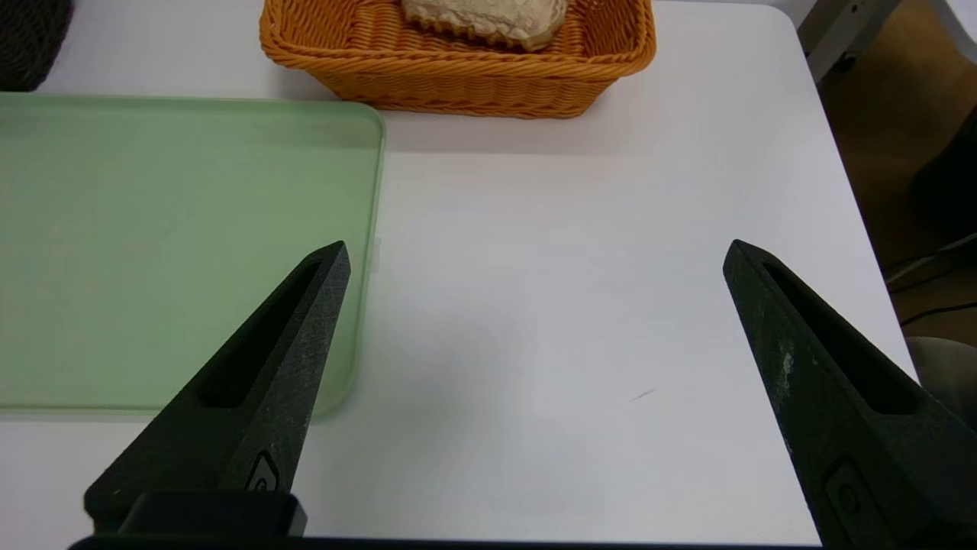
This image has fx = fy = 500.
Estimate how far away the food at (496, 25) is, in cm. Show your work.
Actual size ≈ 12.5 cm
Edges: (422, 25), (559, 25)
Size in pixels = 559 − 422 = 137 px
Depth = focal length × actual size ÷ size in pixels = 500 × 12.5 ÷ 137 = 45.6 cm
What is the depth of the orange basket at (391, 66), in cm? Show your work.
Actual size ≈ 27.5 cm
Edges: (271, 59), (651, 59)
Size in pixels = 651 − 271 = 380 px
Depth = focal length × actual size ÷ size in pixels = 500 × 27.5 ÷ 380 = 36.2 cm
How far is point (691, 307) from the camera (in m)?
0.372
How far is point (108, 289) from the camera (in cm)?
36.2
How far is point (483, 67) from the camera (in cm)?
35.2
